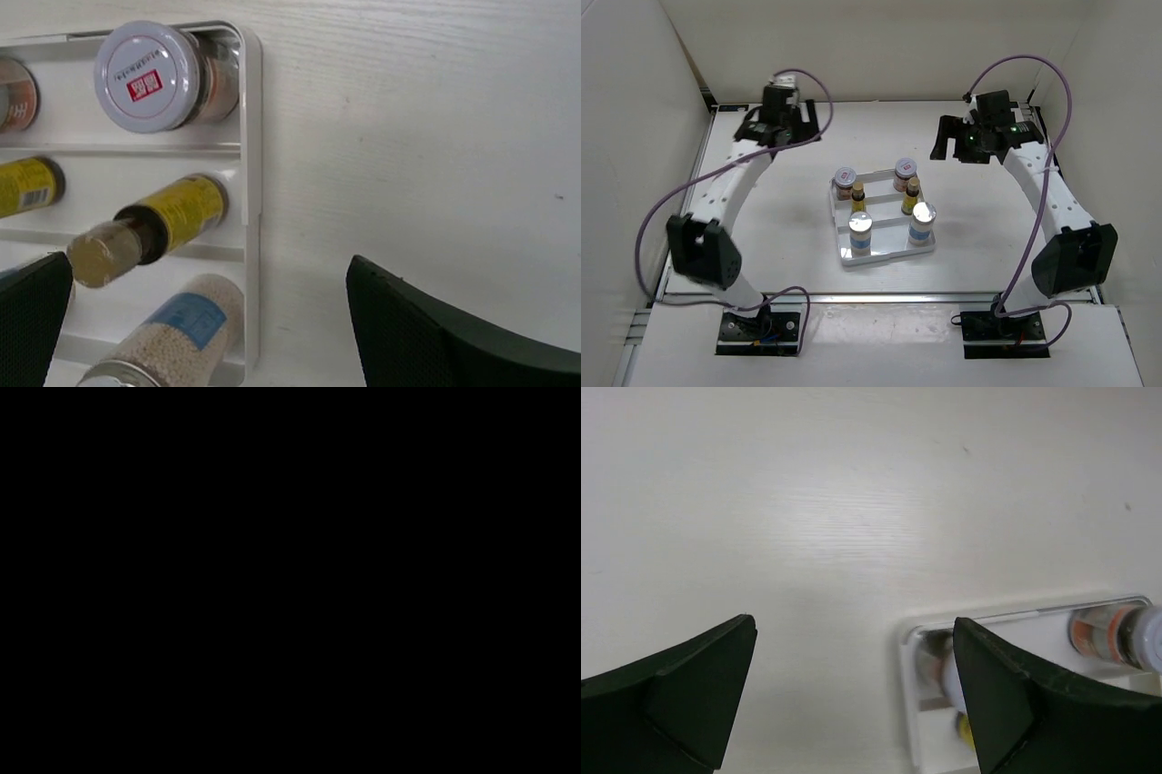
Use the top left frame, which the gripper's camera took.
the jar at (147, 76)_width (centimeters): 5.6
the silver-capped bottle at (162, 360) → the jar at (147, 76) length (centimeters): 16.1
